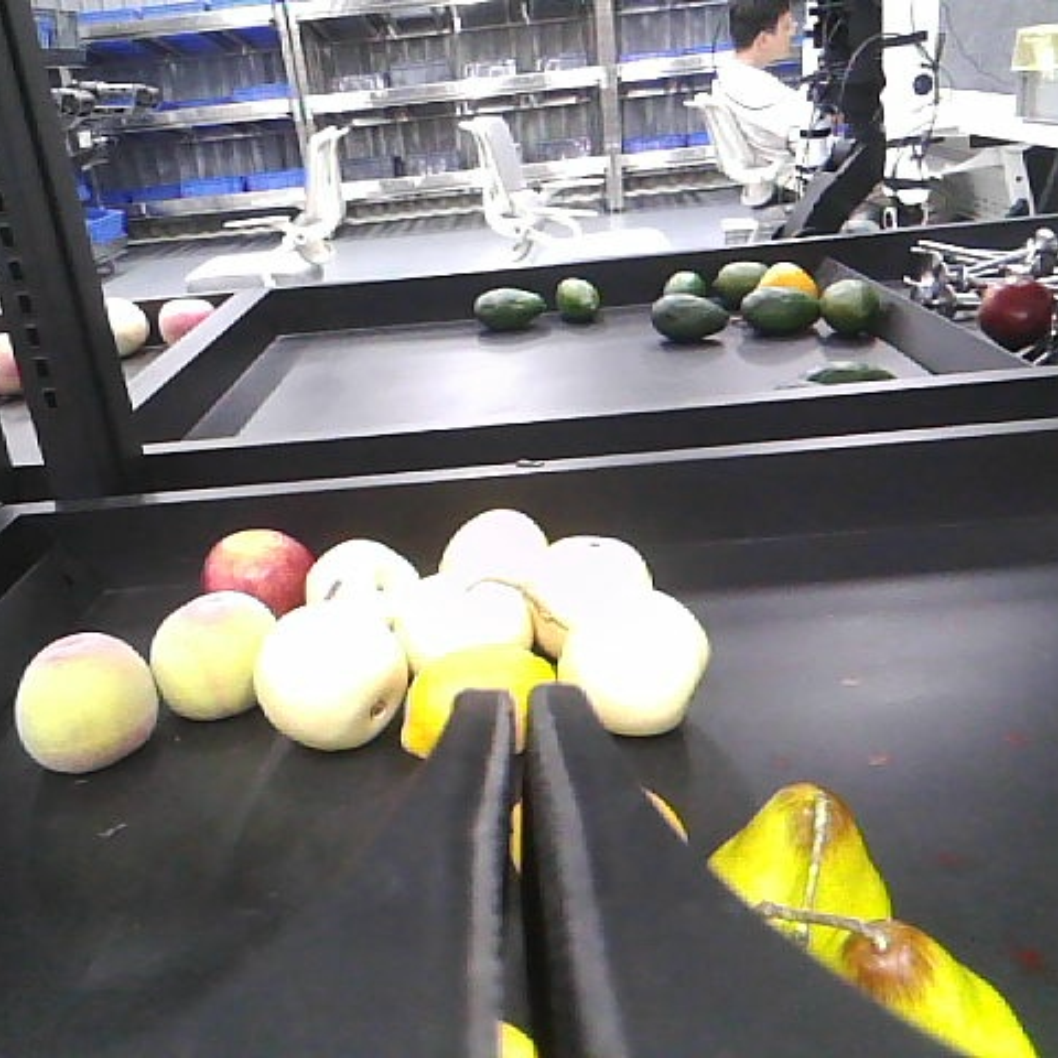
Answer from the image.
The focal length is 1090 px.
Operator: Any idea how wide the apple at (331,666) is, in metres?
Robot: Roughly 0.082m
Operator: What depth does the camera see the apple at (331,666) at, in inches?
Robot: Roughly 23.6in
